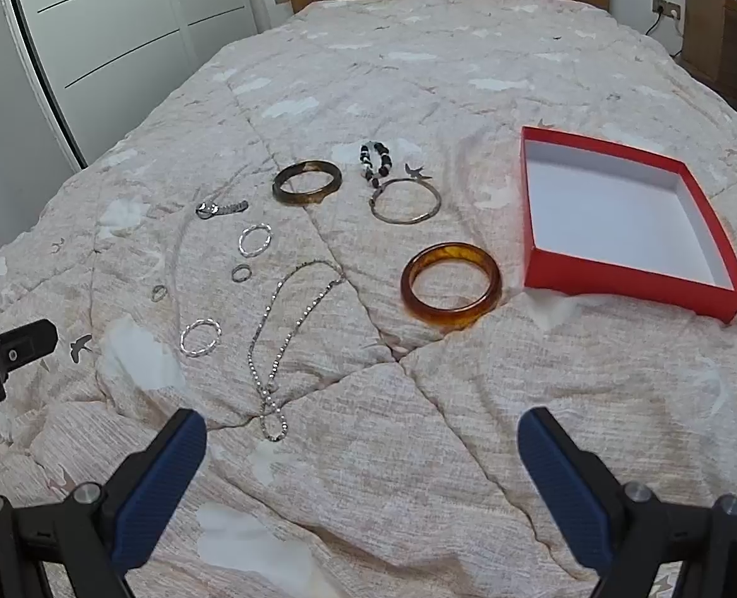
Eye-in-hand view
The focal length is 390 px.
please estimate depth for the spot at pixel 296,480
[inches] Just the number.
8.4
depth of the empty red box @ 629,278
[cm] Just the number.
23.0
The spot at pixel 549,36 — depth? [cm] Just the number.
83.9
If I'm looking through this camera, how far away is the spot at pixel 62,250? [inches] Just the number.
17.3
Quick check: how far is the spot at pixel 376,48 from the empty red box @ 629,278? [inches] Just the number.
34.3
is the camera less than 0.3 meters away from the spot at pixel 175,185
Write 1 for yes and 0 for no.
0
